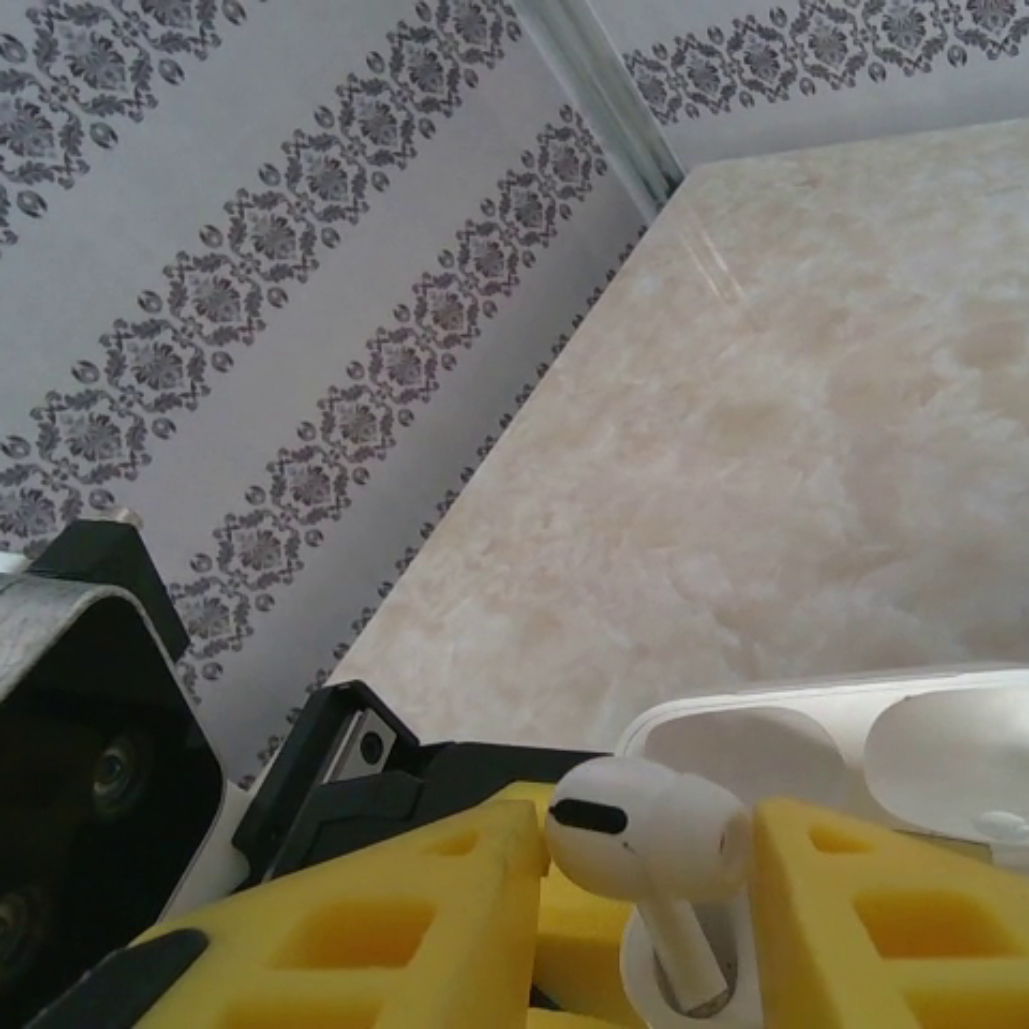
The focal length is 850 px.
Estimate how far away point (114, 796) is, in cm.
9.1
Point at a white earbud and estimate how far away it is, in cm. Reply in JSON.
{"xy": [644, 834], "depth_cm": 8.7}
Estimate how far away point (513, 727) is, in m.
0.481
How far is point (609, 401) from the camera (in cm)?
61.9
